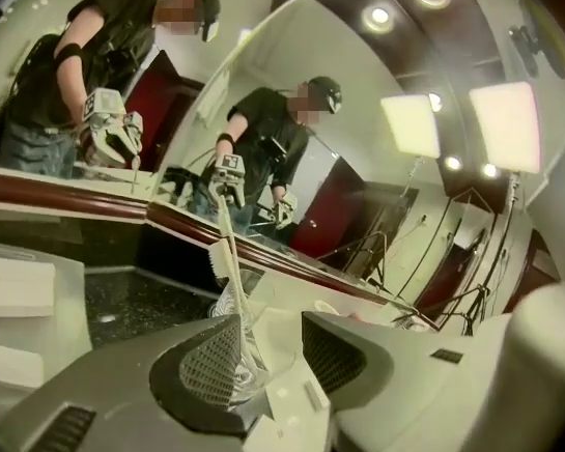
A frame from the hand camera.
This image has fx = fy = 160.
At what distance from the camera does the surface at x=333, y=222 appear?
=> I'd say 1994 mm.
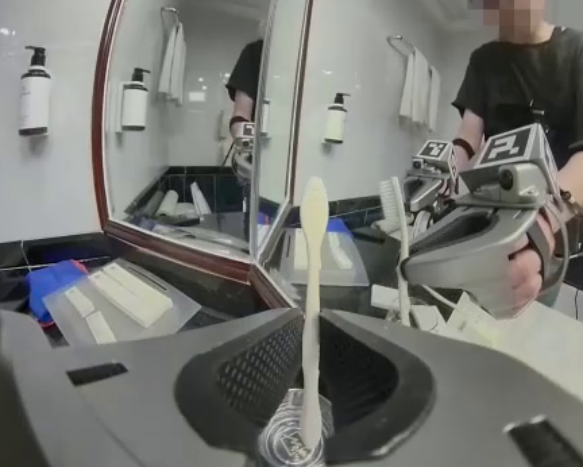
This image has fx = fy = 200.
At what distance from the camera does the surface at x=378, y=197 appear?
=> I'd say 976 mm.
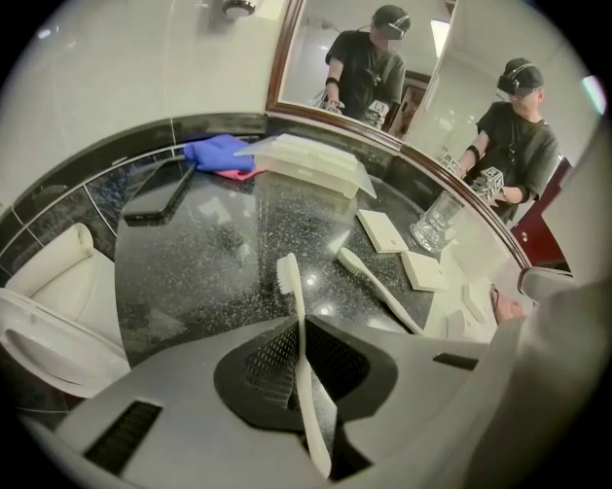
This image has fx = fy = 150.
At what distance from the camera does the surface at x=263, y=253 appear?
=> I'd say 154 mm.
